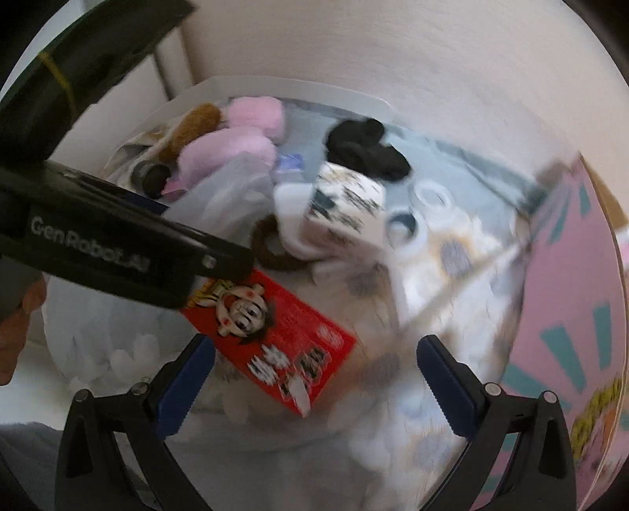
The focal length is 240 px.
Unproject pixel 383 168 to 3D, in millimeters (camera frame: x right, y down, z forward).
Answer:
(51, -71, 167)

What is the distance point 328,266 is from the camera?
15.0 cm

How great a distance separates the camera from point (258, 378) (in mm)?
109

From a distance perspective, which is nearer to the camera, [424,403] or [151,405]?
[151,405]

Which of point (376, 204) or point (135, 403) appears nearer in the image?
point (135, 403)

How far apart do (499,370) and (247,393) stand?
0.555 feet

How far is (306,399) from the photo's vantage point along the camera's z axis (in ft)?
0.35

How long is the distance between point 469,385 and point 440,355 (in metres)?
0.02

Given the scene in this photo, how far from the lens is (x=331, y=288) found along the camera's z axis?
0.511ft

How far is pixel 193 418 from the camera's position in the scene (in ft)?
0.38

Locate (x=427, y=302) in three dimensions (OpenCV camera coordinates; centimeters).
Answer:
(7.6, 2.6, 14.9)

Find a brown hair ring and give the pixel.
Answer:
(271, 247)

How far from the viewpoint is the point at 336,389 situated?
13.0 centimetres

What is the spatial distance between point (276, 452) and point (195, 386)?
6.9 cm

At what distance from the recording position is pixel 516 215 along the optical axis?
0.18m

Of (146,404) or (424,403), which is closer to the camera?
(146,404)

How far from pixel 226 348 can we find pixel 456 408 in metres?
0.11

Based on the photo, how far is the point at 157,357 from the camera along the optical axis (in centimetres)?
12.9
